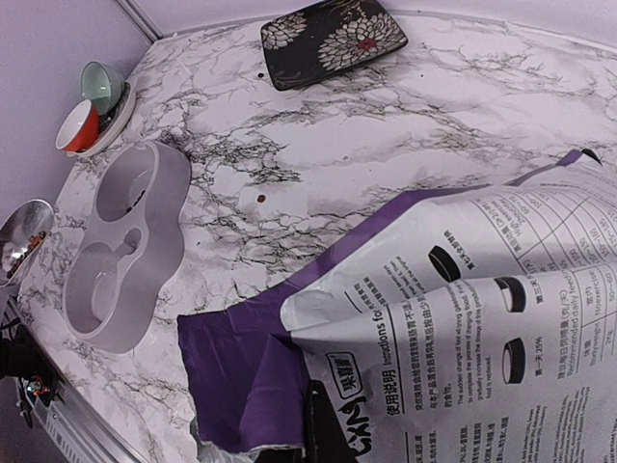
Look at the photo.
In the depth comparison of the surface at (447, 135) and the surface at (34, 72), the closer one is the surface at (447, 135).
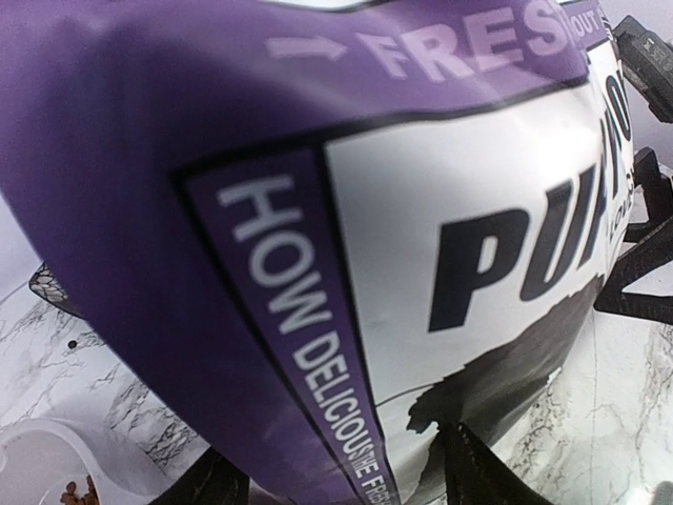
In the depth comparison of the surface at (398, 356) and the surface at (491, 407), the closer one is the surface at (398, 356).
